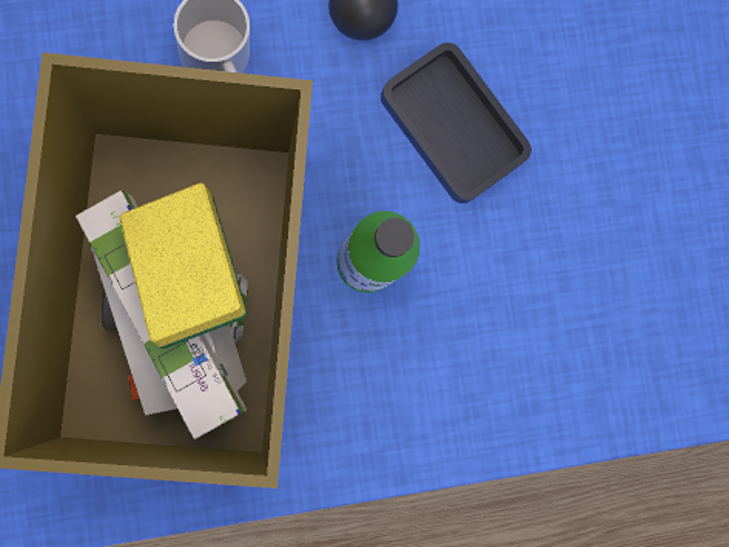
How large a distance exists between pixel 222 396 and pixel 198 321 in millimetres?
84

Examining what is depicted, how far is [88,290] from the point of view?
927mm

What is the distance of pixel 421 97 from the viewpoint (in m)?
0.98

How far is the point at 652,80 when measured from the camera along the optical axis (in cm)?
101.5

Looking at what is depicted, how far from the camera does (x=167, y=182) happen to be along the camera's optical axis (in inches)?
37.21

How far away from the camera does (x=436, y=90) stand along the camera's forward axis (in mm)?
985

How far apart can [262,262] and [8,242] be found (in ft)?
0.78

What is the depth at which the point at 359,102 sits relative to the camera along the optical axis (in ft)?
3.21

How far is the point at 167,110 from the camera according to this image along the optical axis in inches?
32.87

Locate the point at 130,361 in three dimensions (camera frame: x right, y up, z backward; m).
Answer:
(-0.197, -0.074, -0.843)

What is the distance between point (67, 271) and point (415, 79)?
381 mm

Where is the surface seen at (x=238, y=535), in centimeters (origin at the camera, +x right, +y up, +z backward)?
(-21.1, -43.6, -168.2)

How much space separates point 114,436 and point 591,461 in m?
0.45

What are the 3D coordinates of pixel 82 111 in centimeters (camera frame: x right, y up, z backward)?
(-24.5, 14.0, -86.1)

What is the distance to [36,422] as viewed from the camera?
797mm

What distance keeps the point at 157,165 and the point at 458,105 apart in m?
0.30

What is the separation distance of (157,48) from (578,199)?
436 mm

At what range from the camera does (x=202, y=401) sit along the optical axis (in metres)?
0.80
